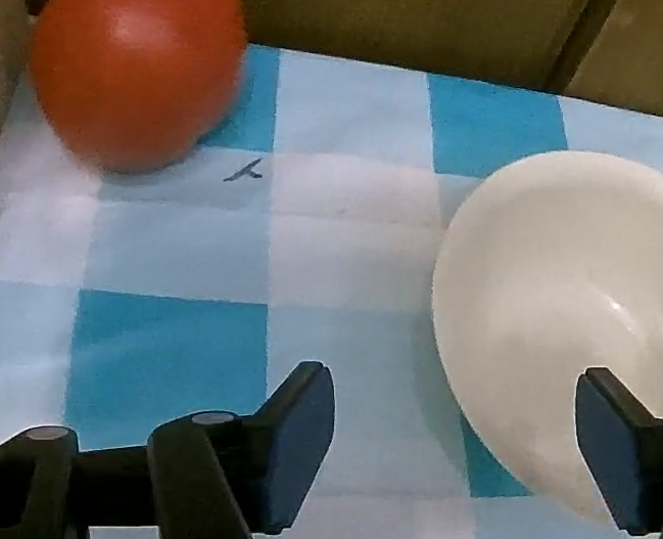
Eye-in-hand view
more remote of point 487,28 and point 156,73 ... point 487,28
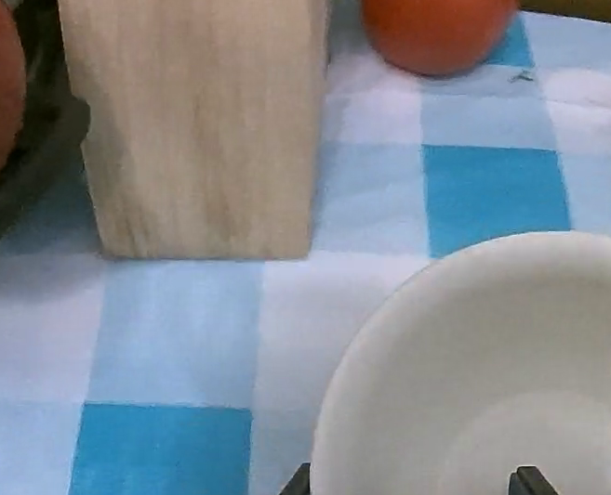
more remote of point 261,281 and point 166,438 ... point 261,281
